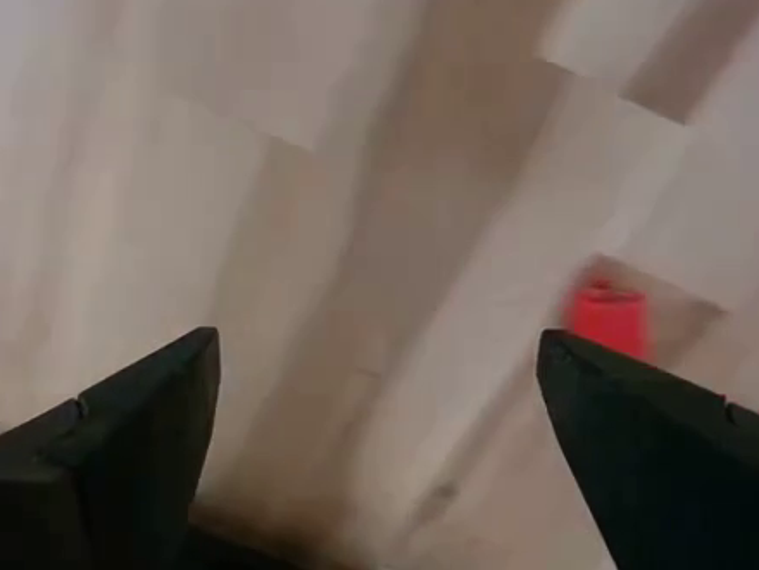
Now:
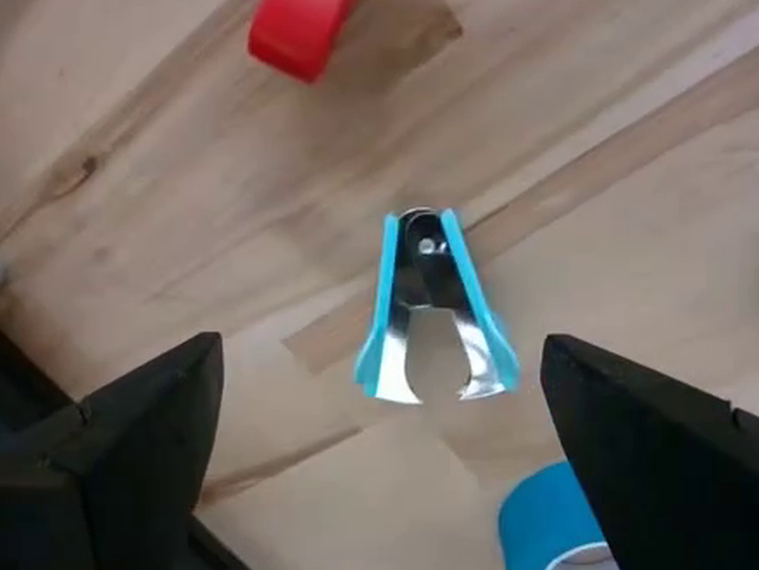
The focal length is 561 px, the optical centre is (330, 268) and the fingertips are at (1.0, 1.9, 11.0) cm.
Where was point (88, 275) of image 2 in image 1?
[468, 559]
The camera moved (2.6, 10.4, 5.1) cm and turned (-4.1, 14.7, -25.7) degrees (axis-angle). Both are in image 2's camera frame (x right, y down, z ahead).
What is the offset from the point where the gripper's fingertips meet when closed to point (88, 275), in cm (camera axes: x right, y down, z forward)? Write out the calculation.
In image 1: (468, 559)
Lens distortion: small
Without the rotation = (468, 559) rotated by (4.1, -14.7, 25.7) degrees = (199, 509)
Shift in y = 509 - 275 = 234 px
Pixels from centre = 509 - 268 = 241 px
Depth = (focal length · move down - pixels from centre · move ahead) / shift = (561 · 10.4 - 241 · 5.1) / 234 = (5834.4 - 1229.1) / 234 = 4605.3 / 234 = 19.7 cm
Right of the camera = (x - centre x) · depth / focal length = (88 - 330) · 19.7 / 561 = -8.5 cm
Down from the camera = (y - centre y) · depth / focal length = (275 - 268) · 19.7 / 561 = 0.2 cm
From the fingertips = (right, down, depth) - fingertips = (-8.5, 0.2, 19.7) - (1.0, 1.9, 11.0) = (-9.5, -1.7, 8.7) cm
Between the fingers? no
